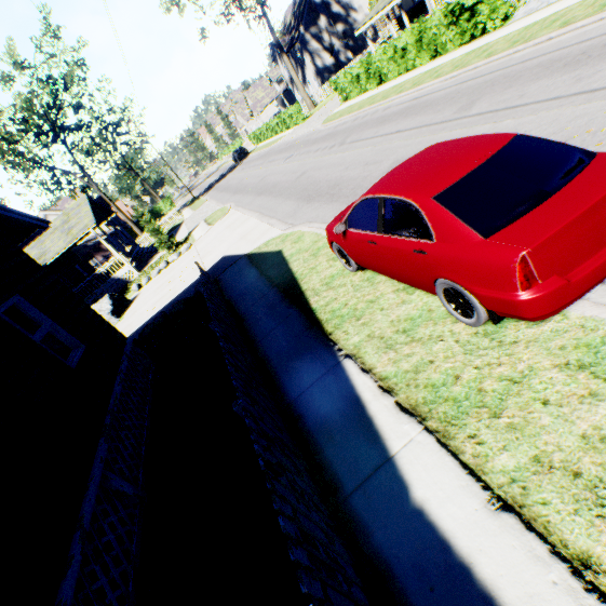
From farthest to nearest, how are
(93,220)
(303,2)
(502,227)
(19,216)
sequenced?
(303,2) → (93,220) → (19,216) → (502,227)

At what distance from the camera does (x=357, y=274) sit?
676cm

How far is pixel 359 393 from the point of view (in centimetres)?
445

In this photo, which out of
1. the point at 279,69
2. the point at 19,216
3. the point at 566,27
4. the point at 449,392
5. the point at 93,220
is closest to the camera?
the point at 449,392

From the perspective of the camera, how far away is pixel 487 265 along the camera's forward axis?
132 inches

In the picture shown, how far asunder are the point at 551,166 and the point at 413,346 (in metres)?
2.38

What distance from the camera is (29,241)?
9.00 m

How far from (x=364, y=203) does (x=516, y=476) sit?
3.82m

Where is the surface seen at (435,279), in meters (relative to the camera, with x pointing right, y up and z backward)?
(1.59, 0.28, -4.20)

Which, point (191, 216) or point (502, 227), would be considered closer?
point (502, 227)

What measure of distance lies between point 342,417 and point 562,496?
2.25 metres

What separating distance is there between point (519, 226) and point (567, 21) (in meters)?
11.9

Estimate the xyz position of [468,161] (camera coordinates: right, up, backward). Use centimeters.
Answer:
(185, 157, -399)

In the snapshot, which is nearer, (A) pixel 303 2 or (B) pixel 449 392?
(B) pixel 449 392

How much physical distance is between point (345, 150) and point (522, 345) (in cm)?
1410

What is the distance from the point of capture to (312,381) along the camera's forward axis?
5.15 m

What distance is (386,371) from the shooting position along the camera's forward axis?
14.7 feet

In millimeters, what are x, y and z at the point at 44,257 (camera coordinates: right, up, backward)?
(-18290, 3177, -24141)

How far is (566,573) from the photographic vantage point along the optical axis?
7.39ft

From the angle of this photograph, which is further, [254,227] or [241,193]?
[241,193]

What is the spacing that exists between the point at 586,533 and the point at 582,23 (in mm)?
12980

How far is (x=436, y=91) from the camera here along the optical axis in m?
14.0

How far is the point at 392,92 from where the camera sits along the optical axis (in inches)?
742
